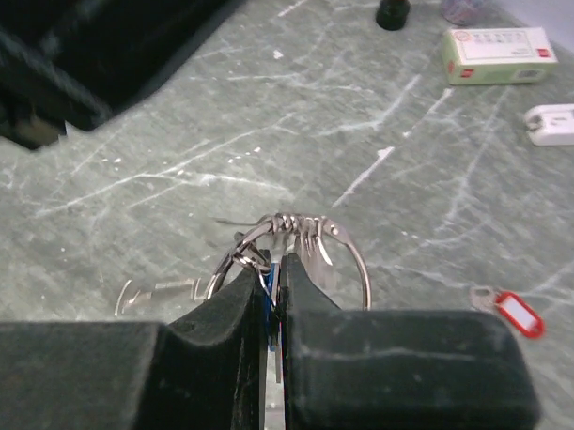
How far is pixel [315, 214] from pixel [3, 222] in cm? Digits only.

30.0

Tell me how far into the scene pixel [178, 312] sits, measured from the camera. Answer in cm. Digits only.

32.7

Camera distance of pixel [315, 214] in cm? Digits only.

36.5

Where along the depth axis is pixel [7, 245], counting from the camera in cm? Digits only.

34.5

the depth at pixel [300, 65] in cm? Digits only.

43.7

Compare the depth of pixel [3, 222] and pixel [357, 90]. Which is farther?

pixel [357, 90]

